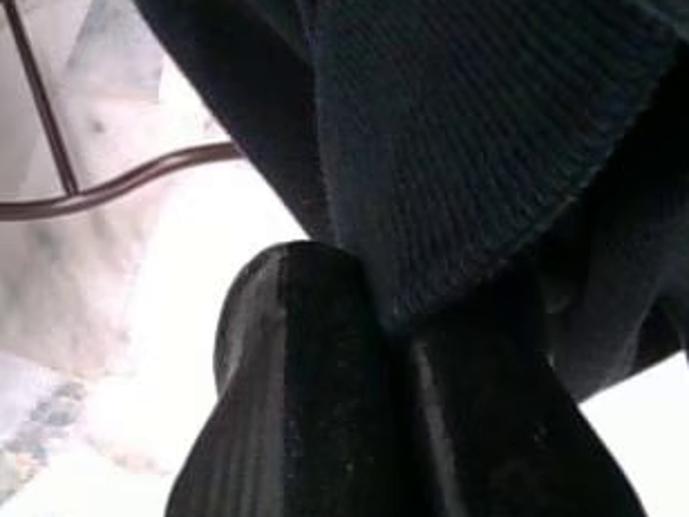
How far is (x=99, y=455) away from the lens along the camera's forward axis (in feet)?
3.202

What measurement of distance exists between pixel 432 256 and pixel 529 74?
1.6cm

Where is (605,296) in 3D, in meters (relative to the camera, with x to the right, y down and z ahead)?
(0.028, 0.004, 0.099)

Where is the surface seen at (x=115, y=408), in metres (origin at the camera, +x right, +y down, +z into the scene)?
(-0.251, 0.163, 0.982)

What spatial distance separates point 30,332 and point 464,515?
110.8cm

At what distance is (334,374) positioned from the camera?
66 mm

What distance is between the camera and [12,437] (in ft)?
3.472

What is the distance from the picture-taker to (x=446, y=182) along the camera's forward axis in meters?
0.068

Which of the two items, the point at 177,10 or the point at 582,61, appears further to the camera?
the point at 177,10

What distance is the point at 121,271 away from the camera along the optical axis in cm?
103.1

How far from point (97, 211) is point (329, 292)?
3.468 feet

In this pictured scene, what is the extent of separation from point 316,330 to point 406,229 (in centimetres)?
1.1

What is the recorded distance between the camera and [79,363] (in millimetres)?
1029

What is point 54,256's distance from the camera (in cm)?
110.6

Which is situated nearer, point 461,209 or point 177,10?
point 461,209

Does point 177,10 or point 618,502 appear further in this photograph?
point 177,10

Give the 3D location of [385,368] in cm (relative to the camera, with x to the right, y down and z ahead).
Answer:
(0.3, 0.8, 7.1)

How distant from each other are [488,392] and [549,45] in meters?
0.024

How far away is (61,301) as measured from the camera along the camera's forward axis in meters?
1.075

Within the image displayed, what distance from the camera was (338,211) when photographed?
8.3 centimetres
